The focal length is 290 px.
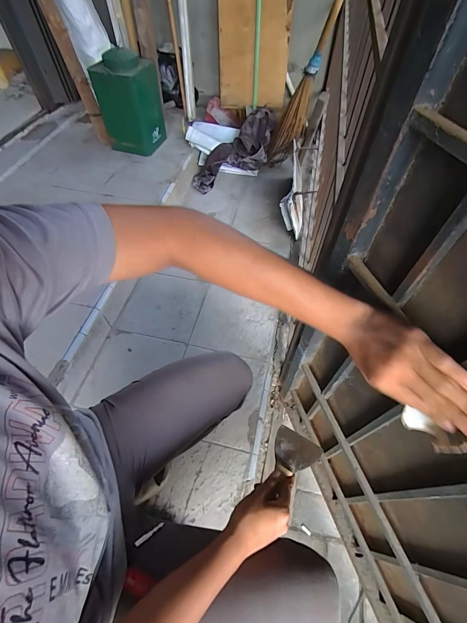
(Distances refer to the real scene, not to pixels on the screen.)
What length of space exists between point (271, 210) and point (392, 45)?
1150 mm

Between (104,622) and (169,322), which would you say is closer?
(104,622)

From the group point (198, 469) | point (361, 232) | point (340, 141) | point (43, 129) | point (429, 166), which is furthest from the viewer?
point (43, 129)

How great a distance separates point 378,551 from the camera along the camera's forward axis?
67.2 cm

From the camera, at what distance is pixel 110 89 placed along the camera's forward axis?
4.006 ft

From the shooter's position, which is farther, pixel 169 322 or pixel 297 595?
pixel 169 322

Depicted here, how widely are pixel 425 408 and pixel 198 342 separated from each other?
791 mm

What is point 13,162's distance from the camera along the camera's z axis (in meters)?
1.387

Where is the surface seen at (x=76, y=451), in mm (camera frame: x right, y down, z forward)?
(-168, 150, 310)

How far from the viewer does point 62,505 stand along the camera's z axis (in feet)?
1.012

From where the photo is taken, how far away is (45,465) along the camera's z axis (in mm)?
286

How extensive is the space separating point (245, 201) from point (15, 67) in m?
1.401

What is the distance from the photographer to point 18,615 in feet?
0.691

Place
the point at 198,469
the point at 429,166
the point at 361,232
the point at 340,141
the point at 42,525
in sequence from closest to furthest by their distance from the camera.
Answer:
the point at 42,525, the point at 429,166, the point at 361,232, the point at 340,141, the point at 198,469

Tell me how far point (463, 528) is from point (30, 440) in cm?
57.0

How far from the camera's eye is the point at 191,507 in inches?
30.63

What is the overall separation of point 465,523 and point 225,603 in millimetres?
356

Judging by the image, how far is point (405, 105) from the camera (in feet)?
0.933

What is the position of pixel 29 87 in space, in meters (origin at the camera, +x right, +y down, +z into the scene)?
(-1.106, -1.210, 1.568)

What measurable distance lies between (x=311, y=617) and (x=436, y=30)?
2.278 ft

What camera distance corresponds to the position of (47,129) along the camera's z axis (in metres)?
1.469

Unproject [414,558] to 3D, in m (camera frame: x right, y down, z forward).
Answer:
(0.327, 0.447, 0.523)

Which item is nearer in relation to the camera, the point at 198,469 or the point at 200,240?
the point at 200,240
